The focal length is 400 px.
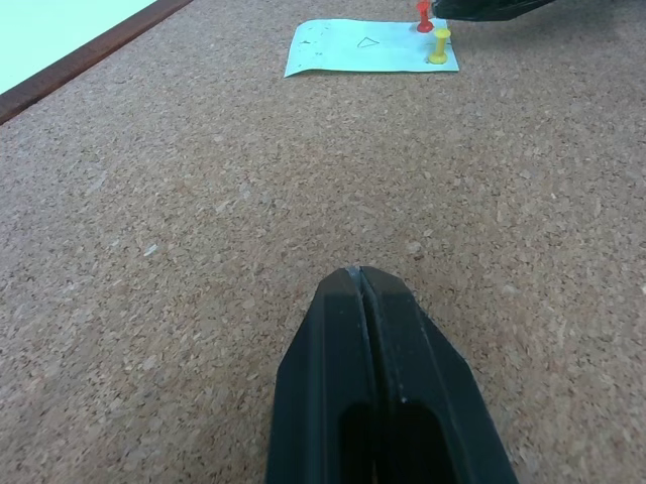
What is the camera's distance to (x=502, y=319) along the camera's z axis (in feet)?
0.317

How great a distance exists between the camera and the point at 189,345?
3.86 inches

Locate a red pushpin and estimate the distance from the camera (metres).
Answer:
[425,15], 0.186 metres

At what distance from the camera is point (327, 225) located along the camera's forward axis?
0.389ft

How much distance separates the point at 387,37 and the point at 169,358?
0.169m

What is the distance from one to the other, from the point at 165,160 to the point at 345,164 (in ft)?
0.215

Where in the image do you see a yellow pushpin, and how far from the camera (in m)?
(440, 45), 0.165 m

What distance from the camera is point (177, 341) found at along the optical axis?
99 mm

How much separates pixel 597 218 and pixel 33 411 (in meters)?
0.155

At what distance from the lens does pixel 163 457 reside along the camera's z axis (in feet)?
0.273

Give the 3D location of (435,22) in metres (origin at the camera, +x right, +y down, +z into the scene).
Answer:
(0.055, -0.109, 0.192)

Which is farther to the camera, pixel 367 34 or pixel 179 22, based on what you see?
pixel 179 22

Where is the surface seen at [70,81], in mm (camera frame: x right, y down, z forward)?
(-120, -77, 185)

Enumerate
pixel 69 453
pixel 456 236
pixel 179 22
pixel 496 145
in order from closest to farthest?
pixel 69 453
pixel 456 236
pixel 496 145
pixel 179 22

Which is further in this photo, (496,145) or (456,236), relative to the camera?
(496,145)

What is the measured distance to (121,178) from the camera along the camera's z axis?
0.138m

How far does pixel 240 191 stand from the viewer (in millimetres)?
130

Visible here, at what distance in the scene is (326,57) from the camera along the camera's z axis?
0.178 metres
